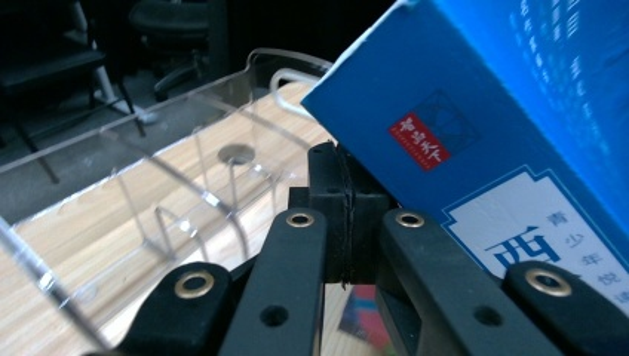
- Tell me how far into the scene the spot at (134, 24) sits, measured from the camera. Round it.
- roughly 164 centimeters
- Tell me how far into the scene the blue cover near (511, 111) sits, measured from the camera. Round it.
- roughly 7 centimeters
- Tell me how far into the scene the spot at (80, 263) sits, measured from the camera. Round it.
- roughly 28 centimeters
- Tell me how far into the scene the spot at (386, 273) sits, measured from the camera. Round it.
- roughly 8 centimeters
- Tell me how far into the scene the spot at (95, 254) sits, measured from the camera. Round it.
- roughly 29 centimeters
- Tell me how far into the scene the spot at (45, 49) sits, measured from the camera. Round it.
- roughly 133 centimeters
